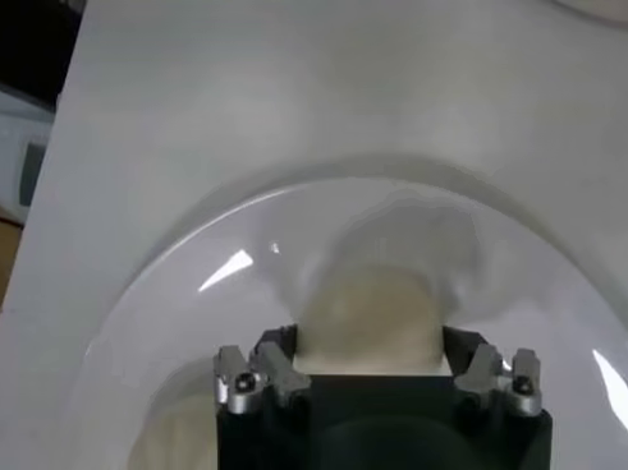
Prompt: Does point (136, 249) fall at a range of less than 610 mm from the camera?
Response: Yes.

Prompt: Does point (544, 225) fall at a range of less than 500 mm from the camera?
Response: Yes.

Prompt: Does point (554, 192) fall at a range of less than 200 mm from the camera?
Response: No.

